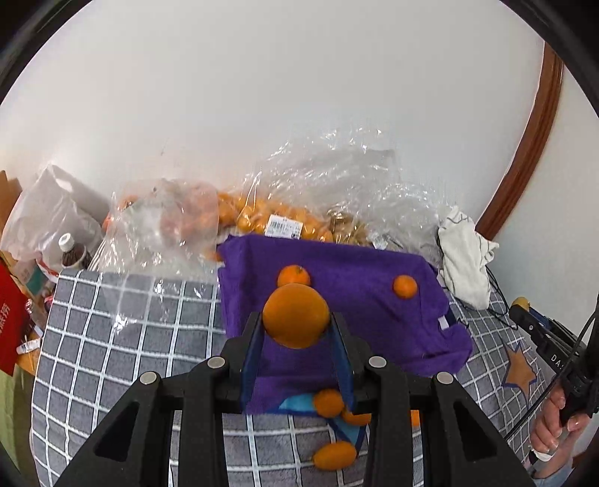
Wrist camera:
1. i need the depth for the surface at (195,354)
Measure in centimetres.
21.8
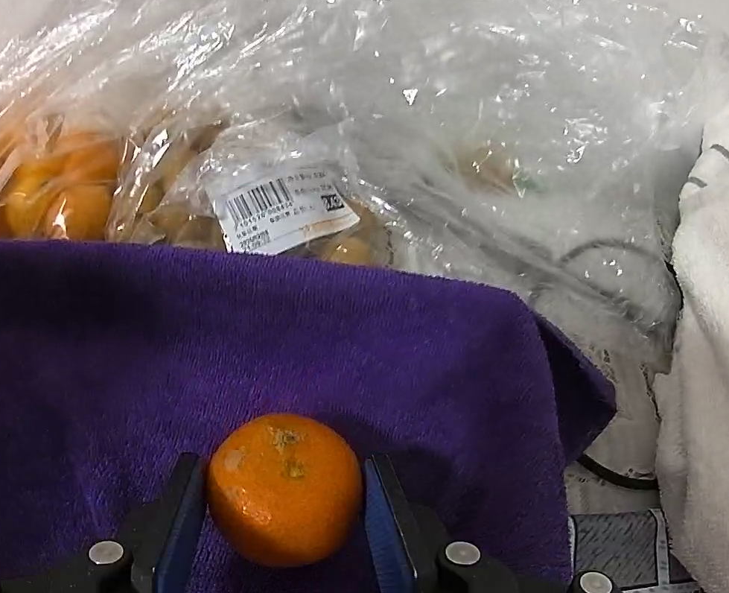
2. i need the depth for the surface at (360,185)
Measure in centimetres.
16.4
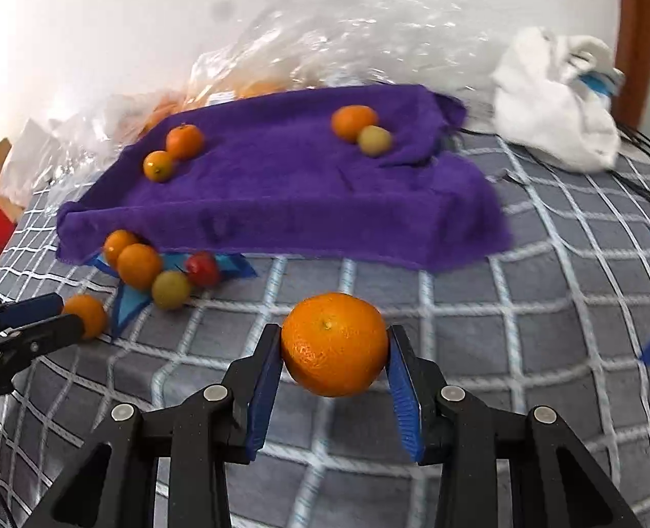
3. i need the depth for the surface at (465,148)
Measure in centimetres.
24.4
